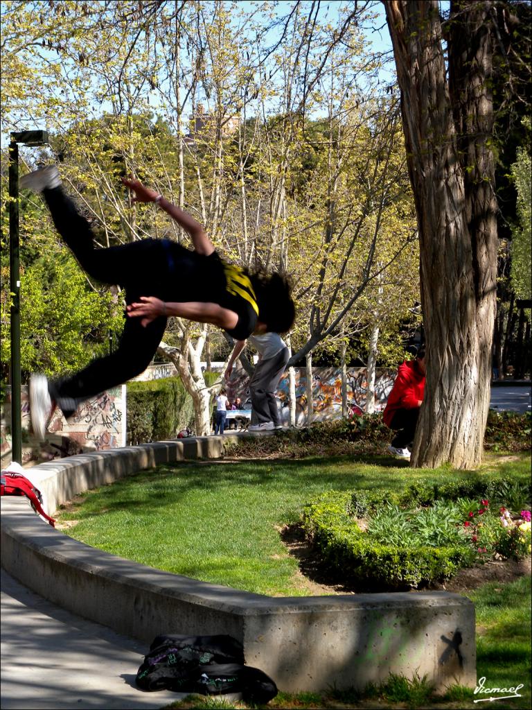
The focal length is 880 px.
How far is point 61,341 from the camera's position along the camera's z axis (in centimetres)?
1878

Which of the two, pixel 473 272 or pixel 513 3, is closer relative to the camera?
pixel 513 3

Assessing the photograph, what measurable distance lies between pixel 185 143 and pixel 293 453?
18.5 ft

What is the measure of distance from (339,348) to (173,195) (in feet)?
62.5

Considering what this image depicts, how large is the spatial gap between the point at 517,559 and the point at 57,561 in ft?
12.9

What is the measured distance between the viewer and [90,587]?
691 cm

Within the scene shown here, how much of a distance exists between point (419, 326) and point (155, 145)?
19.1m

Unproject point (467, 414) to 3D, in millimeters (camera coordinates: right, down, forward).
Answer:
(2610, 777, 11367)

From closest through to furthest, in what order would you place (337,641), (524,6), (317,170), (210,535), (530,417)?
(337,641), (524,6), (210,535), (530,417), (317,170)

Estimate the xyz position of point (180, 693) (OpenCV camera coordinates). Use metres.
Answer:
(-0.51, 2.03, 5.27)

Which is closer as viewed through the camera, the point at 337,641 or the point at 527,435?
the point at 337,641

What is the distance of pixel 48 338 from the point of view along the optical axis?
19.7 metres

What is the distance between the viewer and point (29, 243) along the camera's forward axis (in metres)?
18.3

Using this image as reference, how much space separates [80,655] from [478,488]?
4892mm

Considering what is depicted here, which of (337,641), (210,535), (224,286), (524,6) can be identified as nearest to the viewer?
(224,286)

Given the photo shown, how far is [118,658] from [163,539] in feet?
9.64

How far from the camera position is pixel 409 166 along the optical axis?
10820mm

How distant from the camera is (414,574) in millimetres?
7000

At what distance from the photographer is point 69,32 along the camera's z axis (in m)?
9.07

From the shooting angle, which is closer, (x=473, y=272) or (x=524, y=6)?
(x=524, y=6)

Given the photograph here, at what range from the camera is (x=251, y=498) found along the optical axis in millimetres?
10508

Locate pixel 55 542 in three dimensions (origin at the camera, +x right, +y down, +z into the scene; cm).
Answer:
(-188, 167, 783)

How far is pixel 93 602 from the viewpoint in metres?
6.89
